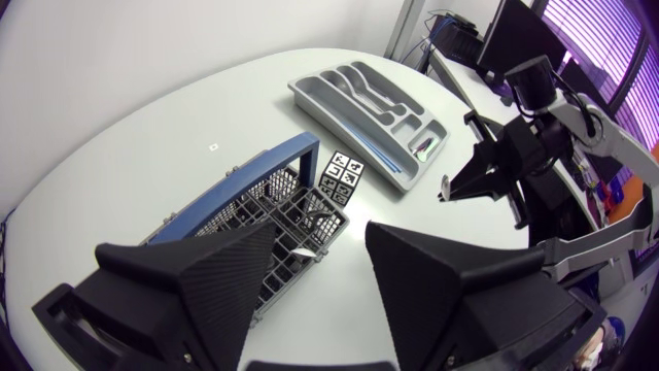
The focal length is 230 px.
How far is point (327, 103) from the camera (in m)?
0.572
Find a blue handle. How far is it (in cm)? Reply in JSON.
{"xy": [301, 145], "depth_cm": 20.5}
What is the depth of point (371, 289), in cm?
33.4
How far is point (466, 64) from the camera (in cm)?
106.2
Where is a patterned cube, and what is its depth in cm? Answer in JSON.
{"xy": [342, 174], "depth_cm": 38.3}
